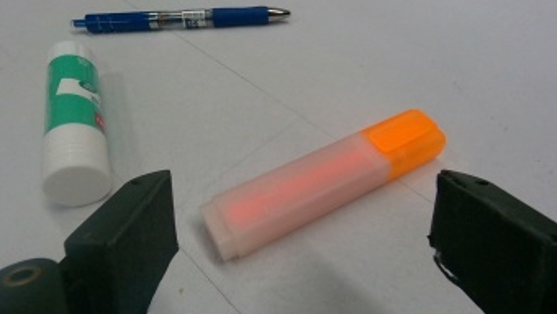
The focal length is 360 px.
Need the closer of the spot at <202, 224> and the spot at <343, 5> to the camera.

The spot at <202, 224>

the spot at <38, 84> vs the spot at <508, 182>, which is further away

The spot at <38, 84>

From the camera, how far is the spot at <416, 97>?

Approximately 20.7 centimeters

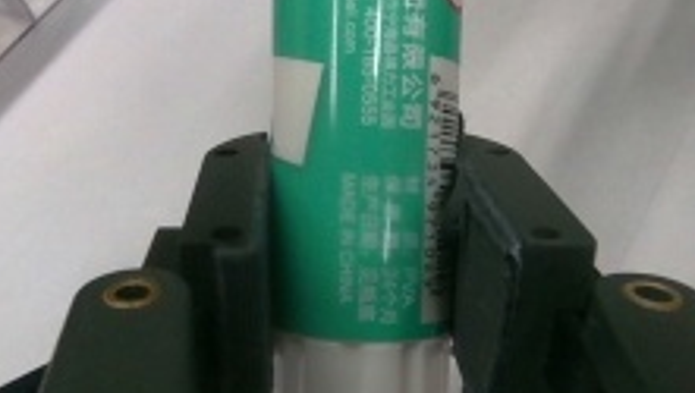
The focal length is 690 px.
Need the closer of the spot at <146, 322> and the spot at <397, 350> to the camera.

The spot at <146, 322>

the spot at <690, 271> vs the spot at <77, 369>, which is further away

The spot at <690, 271>

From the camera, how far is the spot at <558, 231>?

Approximately 8.2 centimeters

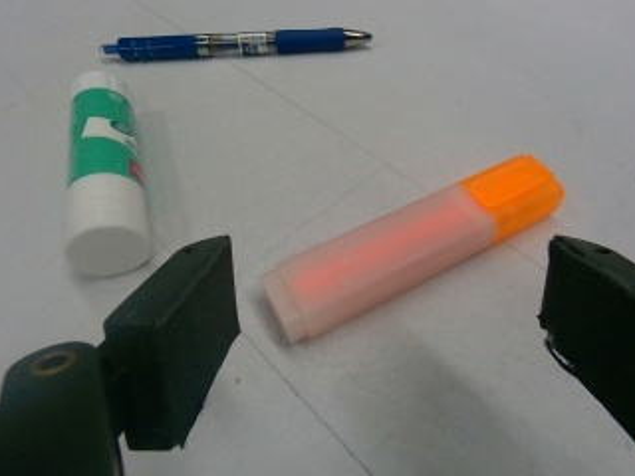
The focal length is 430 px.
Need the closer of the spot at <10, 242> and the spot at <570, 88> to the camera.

The spot at <10, 242>

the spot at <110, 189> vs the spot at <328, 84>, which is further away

The spot at <328, 84>

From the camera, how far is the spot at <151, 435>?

Approximately 7.0 centimeters

